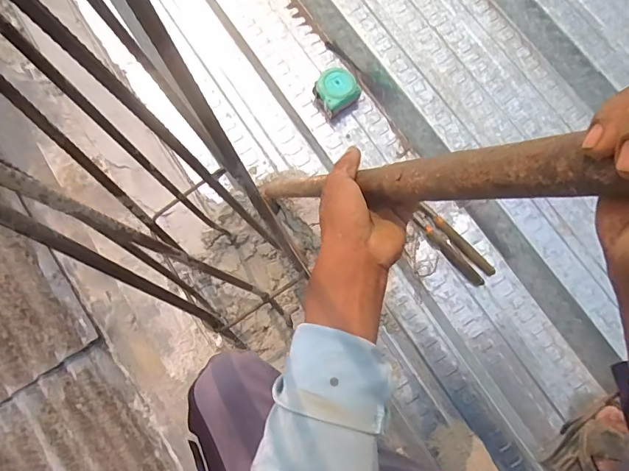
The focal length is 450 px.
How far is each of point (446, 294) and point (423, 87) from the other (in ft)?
1.25

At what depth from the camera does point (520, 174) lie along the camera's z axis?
234 mm

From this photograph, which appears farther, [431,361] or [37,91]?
[37,91]

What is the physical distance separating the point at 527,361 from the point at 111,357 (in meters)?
0.99

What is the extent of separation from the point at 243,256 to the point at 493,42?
66.0 cm

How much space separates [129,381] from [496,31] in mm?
1191

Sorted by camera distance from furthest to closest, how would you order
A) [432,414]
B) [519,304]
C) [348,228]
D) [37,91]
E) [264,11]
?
[37,91]
[264,11]
[519,304]
[432,414]
[348,228]

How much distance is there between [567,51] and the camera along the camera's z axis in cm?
86.1

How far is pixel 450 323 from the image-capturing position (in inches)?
30.19

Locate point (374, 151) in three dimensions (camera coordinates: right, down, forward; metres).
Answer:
(0.114, -0.160, 0.847)

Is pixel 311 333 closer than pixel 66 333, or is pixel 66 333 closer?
pixel 311 333

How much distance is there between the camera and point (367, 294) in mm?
357

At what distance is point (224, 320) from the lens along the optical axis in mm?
761

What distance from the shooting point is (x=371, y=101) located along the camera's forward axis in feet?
2.87

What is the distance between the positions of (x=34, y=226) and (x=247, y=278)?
49.6 centimetres

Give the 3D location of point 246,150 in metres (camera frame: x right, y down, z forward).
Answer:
(-0.121, -0.151, 0.793)

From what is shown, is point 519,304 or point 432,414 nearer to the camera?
point 432,414

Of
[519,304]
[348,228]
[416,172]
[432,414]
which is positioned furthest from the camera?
[519,304]

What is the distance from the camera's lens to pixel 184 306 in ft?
1.78

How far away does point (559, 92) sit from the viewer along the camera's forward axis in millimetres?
878

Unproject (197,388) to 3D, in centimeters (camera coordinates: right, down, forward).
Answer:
(-13.2, 17.2, 50.0)

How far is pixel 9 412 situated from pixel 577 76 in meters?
1.53

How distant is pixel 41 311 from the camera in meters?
1.18
